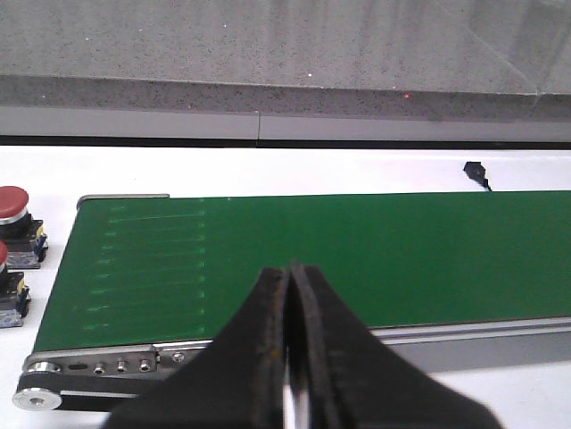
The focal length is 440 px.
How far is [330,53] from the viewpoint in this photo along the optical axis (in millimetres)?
640

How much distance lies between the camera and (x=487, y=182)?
57.7 cm

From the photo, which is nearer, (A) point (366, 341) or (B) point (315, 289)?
(A) point (366, 341)

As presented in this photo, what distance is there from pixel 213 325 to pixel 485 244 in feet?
0.83

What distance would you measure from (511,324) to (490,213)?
0.13 metres

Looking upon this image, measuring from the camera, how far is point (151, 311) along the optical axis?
1.039 feet

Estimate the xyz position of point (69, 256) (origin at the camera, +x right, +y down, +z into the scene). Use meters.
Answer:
(-0.170, 0.047, 0.347)

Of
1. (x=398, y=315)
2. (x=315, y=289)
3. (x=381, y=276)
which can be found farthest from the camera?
(x=381, y=276)

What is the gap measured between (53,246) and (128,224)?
119 millimetres

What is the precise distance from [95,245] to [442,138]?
0.49 metres

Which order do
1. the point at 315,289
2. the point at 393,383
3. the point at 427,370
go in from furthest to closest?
the point at 427,370 > the point at 315,289 > the point at 393,383

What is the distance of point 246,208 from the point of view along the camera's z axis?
409mm

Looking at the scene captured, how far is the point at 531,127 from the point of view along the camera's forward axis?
2.105 ft

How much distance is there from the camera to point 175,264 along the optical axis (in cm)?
35.2

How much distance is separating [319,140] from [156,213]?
29.9cm

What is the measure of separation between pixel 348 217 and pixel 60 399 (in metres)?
0.26

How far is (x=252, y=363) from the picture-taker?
67mm

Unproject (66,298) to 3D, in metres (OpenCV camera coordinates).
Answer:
(-0.158, 0.073, 0.319)

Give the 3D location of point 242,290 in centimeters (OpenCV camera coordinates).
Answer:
(-3.4, 7.2, 33.9)

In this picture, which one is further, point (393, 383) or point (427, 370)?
point (427, 370)

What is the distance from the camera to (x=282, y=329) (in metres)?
0.08

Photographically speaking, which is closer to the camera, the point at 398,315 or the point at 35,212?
the point at 398,315

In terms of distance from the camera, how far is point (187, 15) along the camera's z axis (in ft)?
2.28
